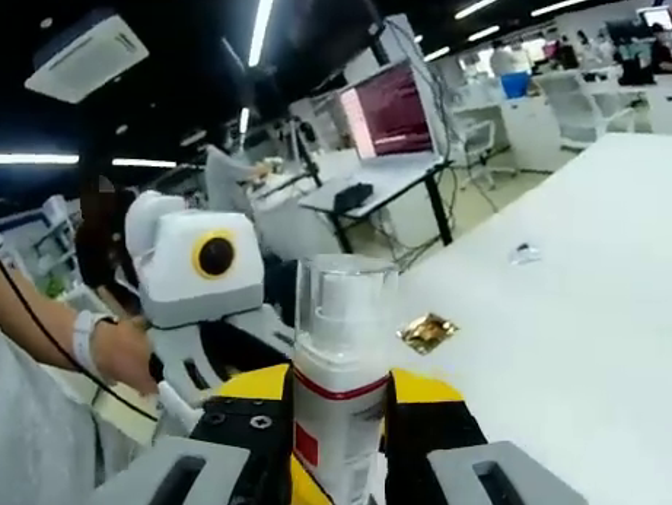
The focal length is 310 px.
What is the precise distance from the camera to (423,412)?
7.8 cm

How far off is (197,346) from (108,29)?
8.397ft

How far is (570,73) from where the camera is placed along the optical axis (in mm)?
1120

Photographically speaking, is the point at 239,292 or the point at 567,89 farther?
the point at 567,89

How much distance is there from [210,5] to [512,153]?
3.169 metres

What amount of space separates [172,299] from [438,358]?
0.993 feet

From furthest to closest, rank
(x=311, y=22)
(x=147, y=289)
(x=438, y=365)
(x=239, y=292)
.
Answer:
(x=311, y=22), (x=438, y=365), (x=239, y=292), (x=147, y=289)

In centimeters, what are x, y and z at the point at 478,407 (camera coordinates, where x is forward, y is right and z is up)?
(25.5, 14.0, -15.6)

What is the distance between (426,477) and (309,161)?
5.005 ft

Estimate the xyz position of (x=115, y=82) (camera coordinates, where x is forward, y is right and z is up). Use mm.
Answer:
(2340, -2420, 1798)

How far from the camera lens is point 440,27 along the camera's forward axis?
398.3 centimetres

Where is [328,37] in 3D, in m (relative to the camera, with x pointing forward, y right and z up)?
(0.593, -0.016, 0.500)

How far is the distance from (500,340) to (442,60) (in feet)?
17.629

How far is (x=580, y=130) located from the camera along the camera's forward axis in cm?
132.5

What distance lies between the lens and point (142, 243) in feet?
0.504

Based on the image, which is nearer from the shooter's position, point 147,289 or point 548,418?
point 147,289

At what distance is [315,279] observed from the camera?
0.300 feet

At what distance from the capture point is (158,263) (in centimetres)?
14.5

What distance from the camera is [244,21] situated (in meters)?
2.432

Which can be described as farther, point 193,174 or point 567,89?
point 193,174

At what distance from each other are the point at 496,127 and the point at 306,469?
10.416 ft

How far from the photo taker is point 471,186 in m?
2.697

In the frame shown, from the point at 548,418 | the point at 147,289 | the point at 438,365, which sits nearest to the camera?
the point at 147,289
